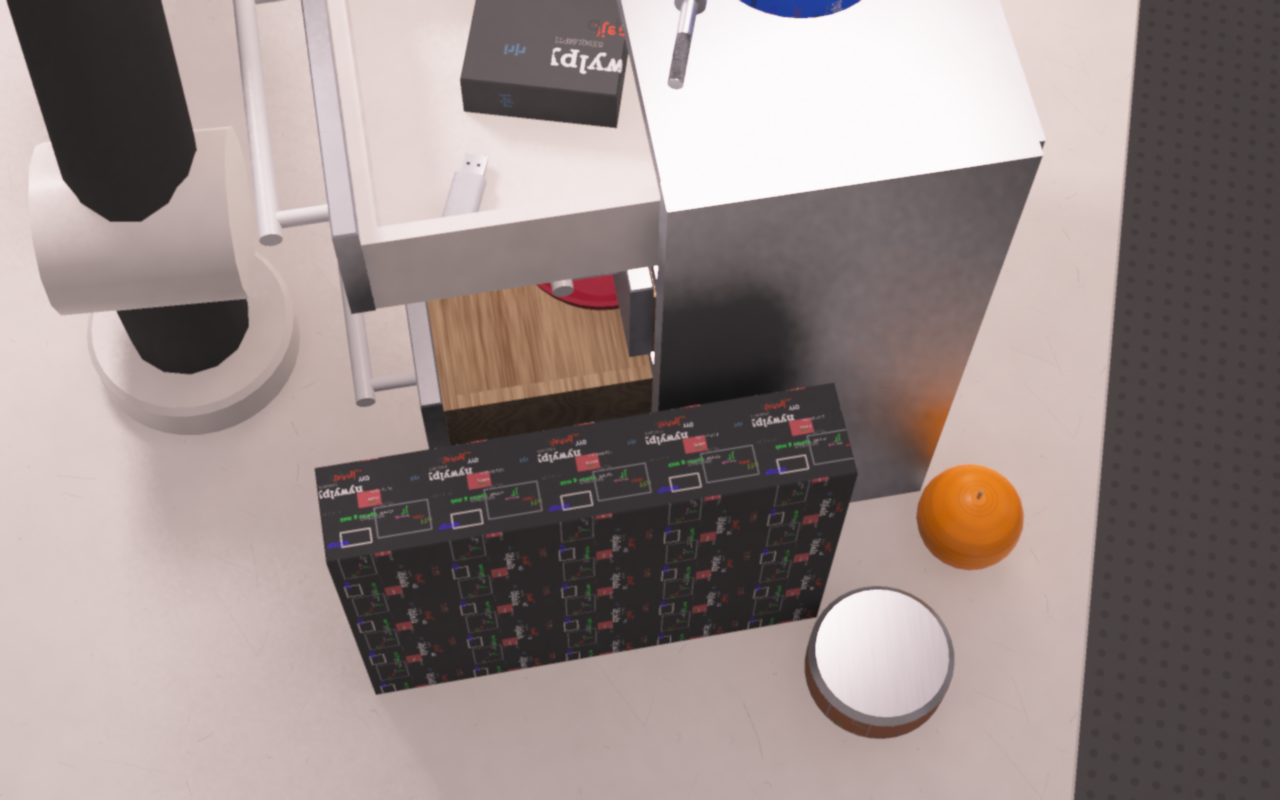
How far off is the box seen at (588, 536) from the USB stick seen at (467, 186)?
~18.6 cm
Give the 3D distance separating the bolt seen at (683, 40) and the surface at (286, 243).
~47.6 cm
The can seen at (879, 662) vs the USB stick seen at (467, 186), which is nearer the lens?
The USB stick
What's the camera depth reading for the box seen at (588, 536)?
~95.5 cm
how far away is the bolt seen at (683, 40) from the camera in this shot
~85.2 cm
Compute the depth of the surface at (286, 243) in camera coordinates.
~125.1 cm
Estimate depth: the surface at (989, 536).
~110.9 cm
